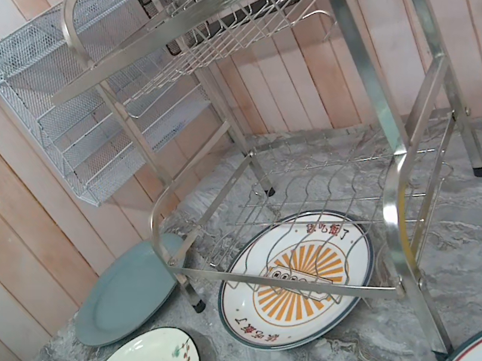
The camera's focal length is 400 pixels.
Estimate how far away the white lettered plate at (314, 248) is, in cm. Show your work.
Physical span: about 20.5 cm
Edges: (226, 327), (365, 234)
Span in pixels = sqrt((365 - 226)^2 + (327 - 234)^2) = 167 px
Depth = focal length * physical span / span in pixels = 400 * 20.5 / 167 = 49.1 cm
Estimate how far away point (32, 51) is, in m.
0.72
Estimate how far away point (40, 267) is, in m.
0.82
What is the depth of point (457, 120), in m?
0.46
